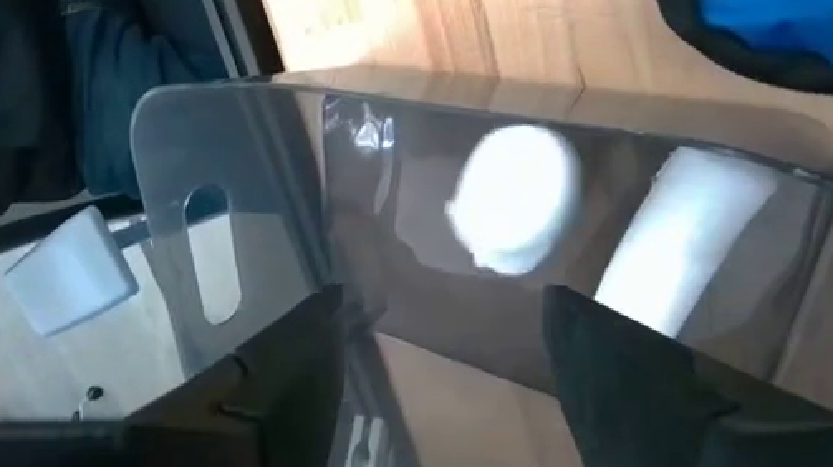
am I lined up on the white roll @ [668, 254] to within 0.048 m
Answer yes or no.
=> no
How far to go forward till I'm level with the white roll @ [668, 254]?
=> 0.051 m
